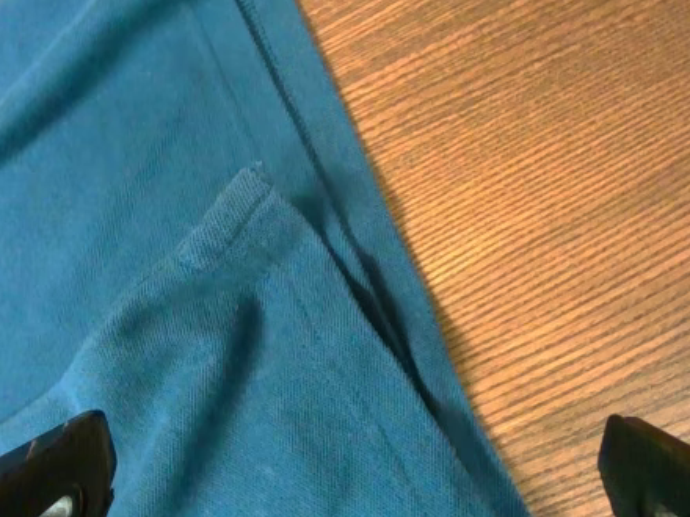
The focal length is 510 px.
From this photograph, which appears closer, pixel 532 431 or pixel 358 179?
pixel 532 431

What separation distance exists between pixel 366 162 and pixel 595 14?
0.09 m

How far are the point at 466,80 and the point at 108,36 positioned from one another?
15.3 centimetres

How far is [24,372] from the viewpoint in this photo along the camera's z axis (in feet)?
0.69

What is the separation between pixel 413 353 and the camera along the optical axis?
166 mm

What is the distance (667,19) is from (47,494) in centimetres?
20.9

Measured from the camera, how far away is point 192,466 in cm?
18.1

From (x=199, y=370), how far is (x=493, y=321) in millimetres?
105

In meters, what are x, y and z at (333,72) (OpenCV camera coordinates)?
(-0.004, -0.071, 0.194)

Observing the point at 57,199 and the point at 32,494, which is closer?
the point at 32,494

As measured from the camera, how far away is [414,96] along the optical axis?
18.3 centimetres

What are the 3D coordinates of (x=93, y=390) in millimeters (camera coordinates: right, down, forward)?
(-94, 50, 196)

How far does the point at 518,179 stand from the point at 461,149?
2.2 cm

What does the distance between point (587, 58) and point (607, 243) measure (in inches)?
2.55

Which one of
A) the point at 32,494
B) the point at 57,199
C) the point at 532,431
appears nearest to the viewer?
the point at 32,494

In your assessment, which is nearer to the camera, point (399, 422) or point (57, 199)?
point (399, 422)

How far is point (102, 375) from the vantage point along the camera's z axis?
19.6 centimetres

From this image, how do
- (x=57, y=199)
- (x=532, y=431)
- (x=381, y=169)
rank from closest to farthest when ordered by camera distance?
(x=532, y=431)
(x=381, y=169)
(x=57, y=199)

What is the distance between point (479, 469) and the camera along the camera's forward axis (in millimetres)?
155

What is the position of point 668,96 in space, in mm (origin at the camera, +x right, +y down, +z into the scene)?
(105, -53, 159)

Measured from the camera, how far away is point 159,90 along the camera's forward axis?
215 millimetres

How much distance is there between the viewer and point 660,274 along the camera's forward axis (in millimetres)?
151

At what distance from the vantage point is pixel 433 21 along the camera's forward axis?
186mm
